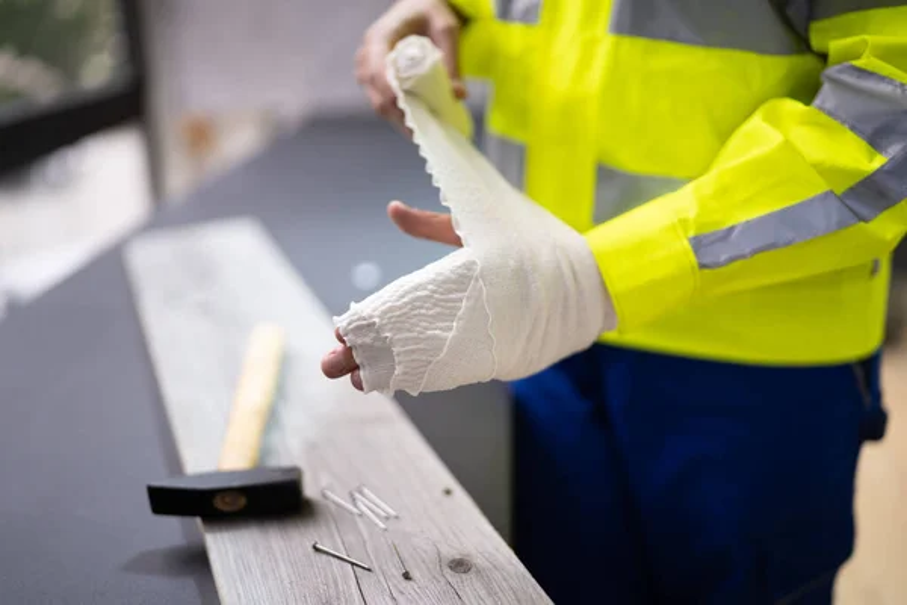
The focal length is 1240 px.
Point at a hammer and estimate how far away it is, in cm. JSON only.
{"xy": [241, 451], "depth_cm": 98.1}
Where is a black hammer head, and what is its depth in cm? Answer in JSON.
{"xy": [230, 493], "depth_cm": 90.6}
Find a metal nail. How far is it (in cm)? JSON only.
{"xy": [339, 555], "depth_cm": 87.3}
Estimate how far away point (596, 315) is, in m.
0.88
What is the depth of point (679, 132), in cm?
98.4
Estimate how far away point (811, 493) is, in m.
1.05
